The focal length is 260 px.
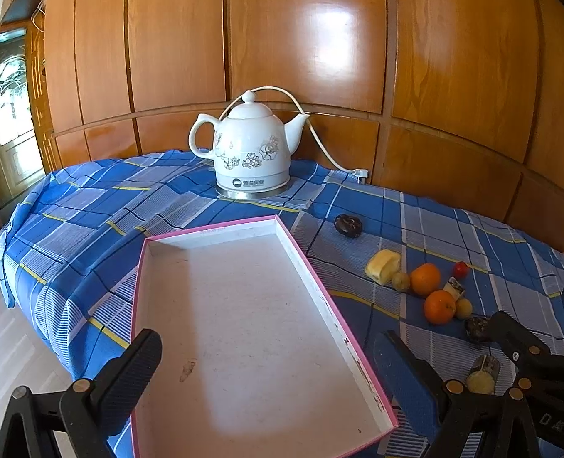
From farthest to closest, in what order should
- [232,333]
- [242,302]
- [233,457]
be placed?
[242,302] → [232,333] → [233,457]

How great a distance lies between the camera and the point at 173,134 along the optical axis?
2.320 ft

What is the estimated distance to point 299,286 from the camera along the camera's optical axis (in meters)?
0.284

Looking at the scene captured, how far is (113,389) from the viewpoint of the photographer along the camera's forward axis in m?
0.056

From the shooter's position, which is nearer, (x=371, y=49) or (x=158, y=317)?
(x=158, y=317)

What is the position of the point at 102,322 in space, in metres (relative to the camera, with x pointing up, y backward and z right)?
(-0.102, -0.222, -0.203)

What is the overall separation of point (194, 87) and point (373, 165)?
0.514m

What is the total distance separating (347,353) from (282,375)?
61 mm

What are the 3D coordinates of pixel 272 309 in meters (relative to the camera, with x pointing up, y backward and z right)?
(-0.084, -0.255, -0.010)

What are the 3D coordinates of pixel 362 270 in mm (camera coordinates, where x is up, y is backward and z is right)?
(-53, -317, 105)

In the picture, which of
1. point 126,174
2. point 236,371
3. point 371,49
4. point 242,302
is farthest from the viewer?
point 126,174

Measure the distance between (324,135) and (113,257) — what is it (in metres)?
0.507

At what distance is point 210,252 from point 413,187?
19.17 inches

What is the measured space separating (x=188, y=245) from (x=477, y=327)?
0.383 m

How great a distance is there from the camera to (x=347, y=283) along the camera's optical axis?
0.961ft

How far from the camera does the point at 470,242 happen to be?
0.394 meters

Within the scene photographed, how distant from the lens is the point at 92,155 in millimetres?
876

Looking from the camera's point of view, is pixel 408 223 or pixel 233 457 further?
pixel 408 223

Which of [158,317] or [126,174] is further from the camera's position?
[126,174]

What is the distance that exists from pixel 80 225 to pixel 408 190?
74.2 centimetres

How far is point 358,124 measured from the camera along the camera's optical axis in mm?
533

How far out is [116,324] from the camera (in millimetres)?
223

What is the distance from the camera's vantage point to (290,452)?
0.440ft
